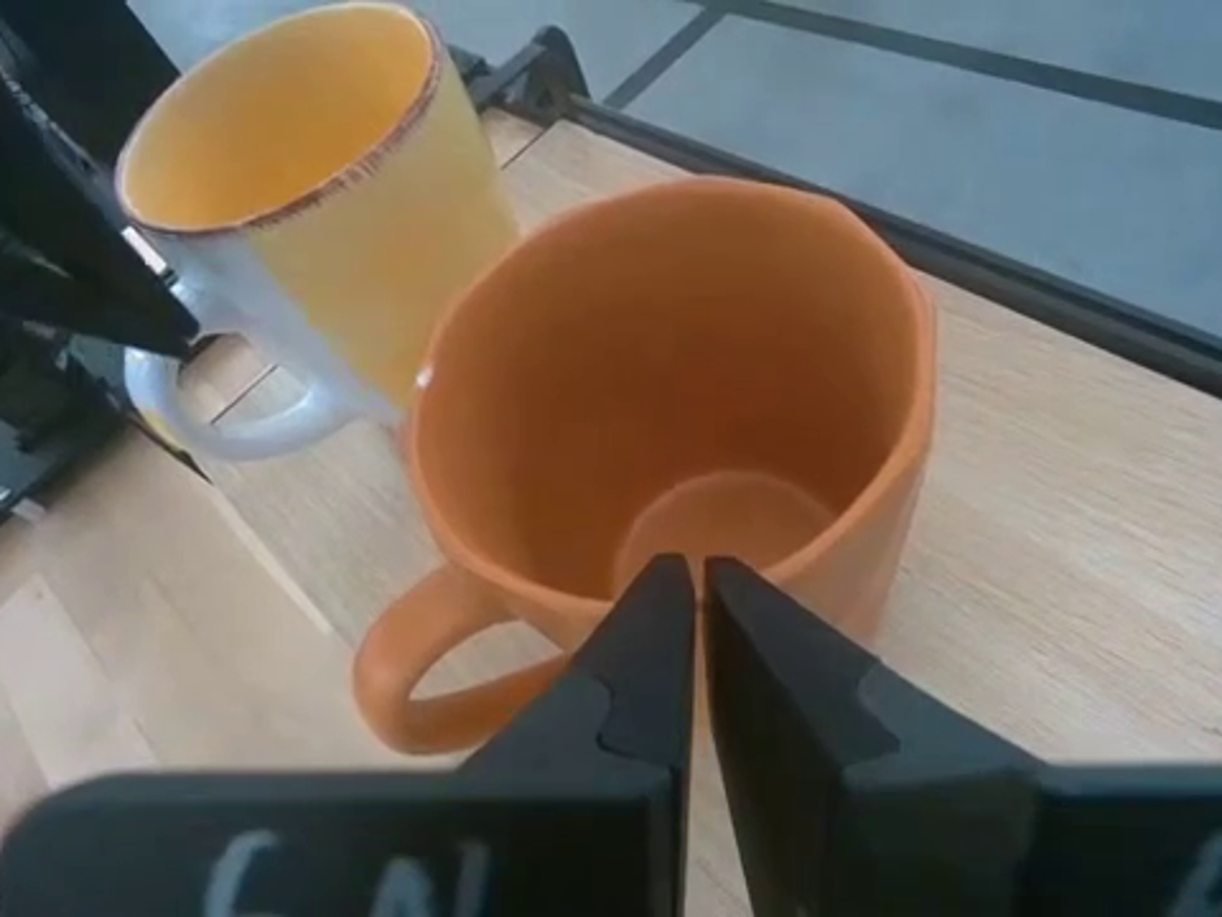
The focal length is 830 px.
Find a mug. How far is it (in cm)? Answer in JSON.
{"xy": [314, 199], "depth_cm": 18.3}
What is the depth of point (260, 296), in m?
0.20
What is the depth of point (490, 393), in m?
0.17
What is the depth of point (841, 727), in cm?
6.5
